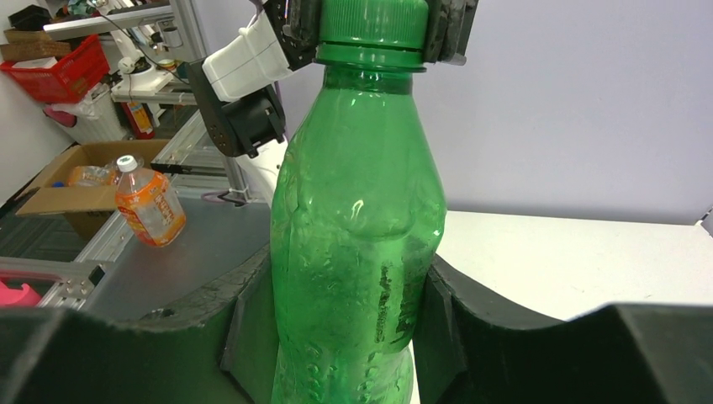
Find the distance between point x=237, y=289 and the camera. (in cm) Somewhere near 9.2 centimetres.
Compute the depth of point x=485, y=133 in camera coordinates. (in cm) Somewhere near 71.3 centimetres.
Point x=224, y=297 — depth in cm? Approximately 8.5 centimetres.
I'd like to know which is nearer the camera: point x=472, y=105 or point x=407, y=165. Point x=407, y=165 is nearer.
